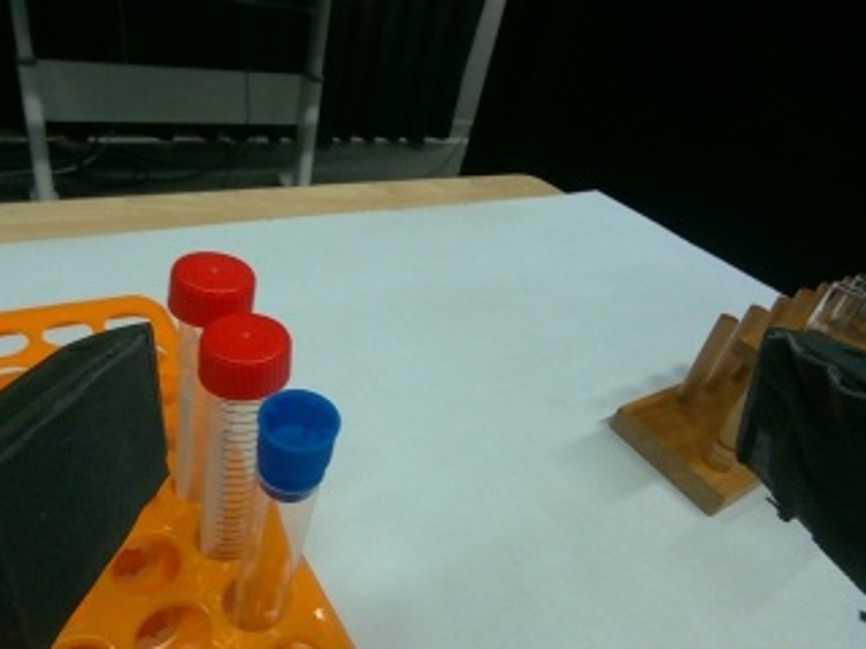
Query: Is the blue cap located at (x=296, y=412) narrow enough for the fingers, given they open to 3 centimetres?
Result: Yep.
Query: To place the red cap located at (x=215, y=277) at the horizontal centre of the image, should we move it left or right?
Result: Right.
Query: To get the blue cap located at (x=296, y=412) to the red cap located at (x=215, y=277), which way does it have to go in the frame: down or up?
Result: Up.
